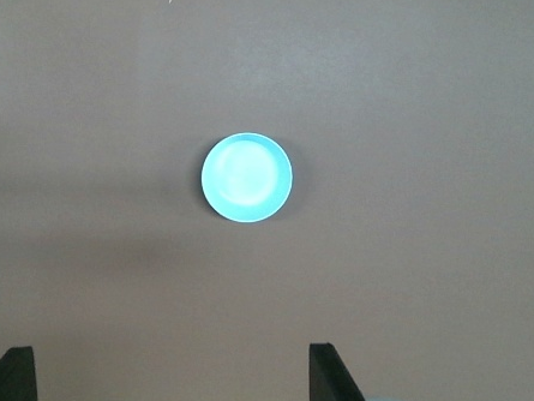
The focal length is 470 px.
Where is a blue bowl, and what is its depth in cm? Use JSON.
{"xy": [246, 175], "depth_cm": 65.5}
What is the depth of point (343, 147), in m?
0.652
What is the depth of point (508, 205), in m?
0.658
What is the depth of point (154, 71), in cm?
64.3
